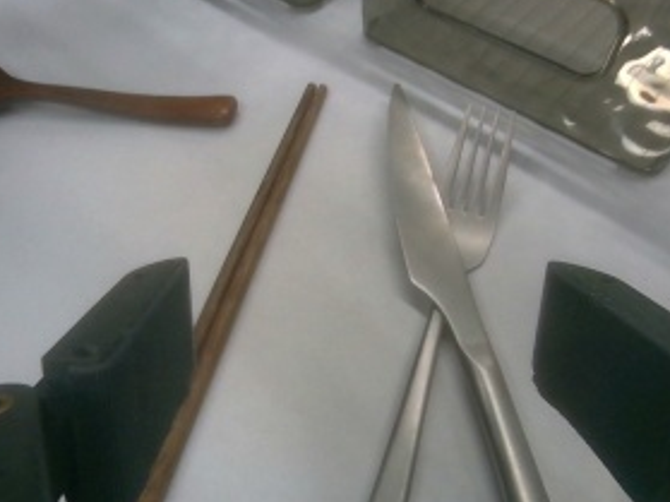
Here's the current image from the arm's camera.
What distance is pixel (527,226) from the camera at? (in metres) 0.200 m
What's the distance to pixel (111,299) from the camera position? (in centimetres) 8.0 cm
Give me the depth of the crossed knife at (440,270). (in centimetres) 18.4 cm
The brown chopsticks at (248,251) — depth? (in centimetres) 19.7 cm
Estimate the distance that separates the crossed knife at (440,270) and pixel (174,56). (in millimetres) 179 mm
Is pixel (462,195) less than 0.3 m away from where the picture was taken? yes
